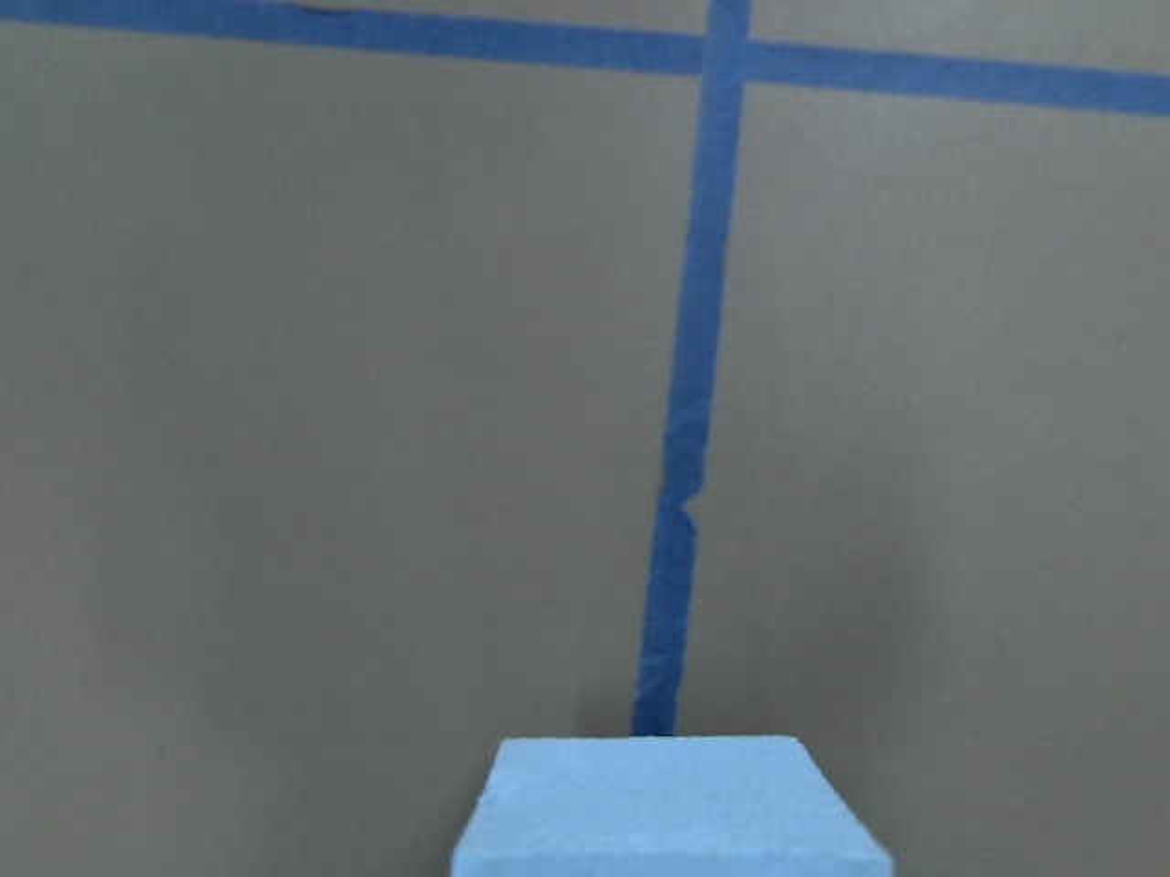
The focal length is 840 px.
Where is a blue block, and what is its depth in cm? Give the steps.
Position in the image: (631, 804)
Edges: (478, 806), (845, 806)
Span in the image = 845 - 478 = 367 px
Physical span: about 5.5 cm
Distance = focal length * physical span / span in the image = 840 * 5.5 / 367 = 12.6 cm
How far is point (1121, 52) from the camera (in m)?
0.194
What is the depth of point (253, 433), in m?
0.190
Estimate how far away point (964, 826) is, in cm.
18.2
